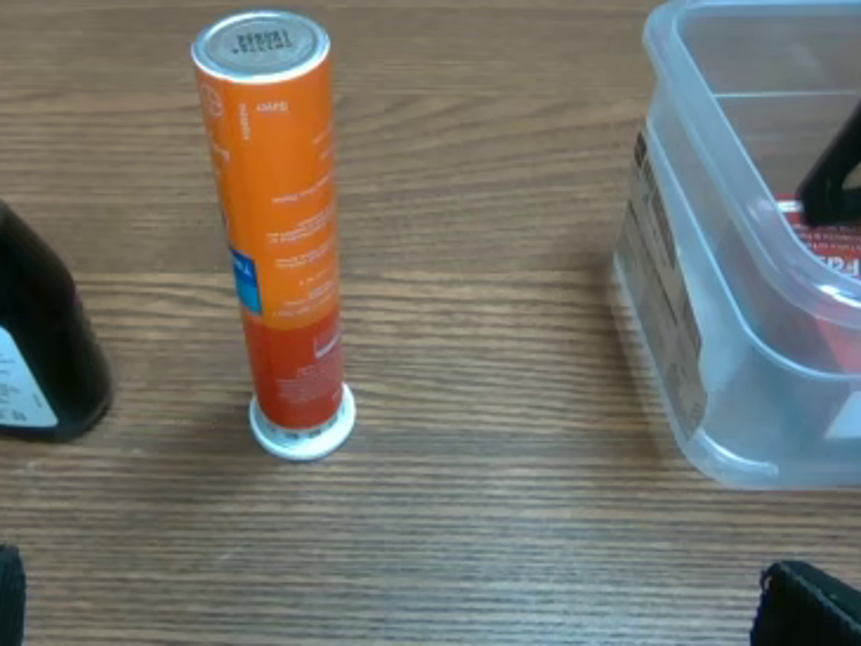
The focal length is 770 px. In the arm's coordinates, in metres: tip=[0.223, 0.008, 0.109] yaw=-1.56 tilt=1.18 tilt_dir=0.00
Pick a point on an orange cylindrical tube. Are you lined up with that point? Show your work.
Orange cylindrical tube: at (260, 53)
Going straight down, the gripper lands: below the image
Offset right in the image ≈ -0.025 m
Offset up in the image ≈ 0.099 m
Image right, in the arm's axes = (cos(yaw), sin(yaw)) = (cos(-1.56), sin(-1.56)) = (0.011, -1.000)
Image up, in the arm's axes = (-sin(yaw), cos(yaw)) = (1.000, 0.011)
Move = offset right · image right + offset up · image up = -0.025 · (0.011, -1.000) + 0.099 · (1.000, 0.011) = (0.099, 0.026) m
Target = tip + move = (0.223, 0.008) + (0.099, 0.026) = (0.322, 0.034) m
Length of the move = √(0.099² + 0.026²) = 0.102 m
Lined up (within 0.02 m)? 0.102 ≥ 0.02, so no
